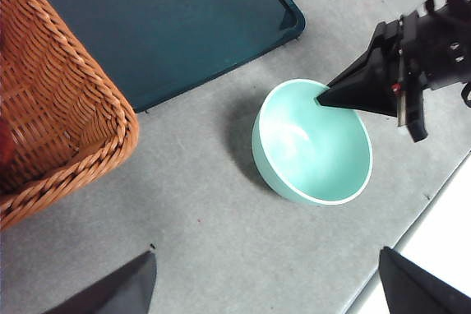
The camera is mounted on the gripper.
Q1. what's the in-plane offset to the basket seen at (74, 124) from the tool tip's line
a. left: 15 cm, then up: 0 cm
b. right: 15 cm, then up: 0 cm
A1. a.

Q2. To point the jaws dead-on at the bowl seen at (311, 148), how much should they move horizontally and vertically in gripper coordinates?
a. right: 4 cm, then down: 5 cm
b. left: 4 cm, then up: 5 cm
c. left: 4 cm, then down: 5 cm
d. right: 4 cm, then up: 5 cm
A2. a.

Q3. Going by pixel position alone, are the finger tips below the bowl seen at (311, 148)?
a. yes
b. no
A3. a.

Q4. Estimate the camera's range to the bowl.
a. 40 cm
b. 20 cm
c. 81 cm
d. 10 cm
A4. a.

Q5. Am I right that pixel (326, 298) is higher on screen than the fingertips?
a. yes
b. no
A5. b.

